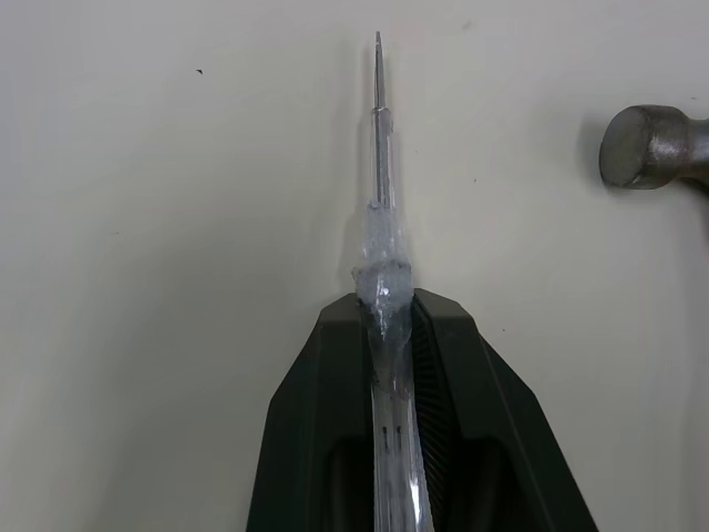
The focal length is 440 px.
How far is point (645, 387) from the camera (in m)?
0.102
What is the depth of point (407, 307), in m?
0.090
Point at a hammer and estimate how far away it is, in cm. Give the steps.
Location: (654, 146)
Opposite edges: (654, 105), (654, 187)
Span in the image = 187 - 105 = 82 px
True span ≈ 2.0 cm
Depth = focal length × true span / span in the image = 440 × 2.0 / 82 = 10.7 cm
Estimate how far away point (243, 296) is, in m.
0.106
